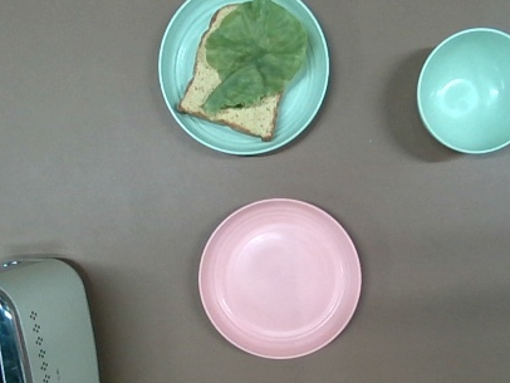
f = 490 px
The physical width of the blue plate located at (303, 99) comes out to 20.1 cm.
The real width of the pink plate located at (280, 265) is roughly 20.1 cm.
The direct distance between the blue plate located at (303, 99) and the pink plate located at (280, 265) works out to 20.4 cm.
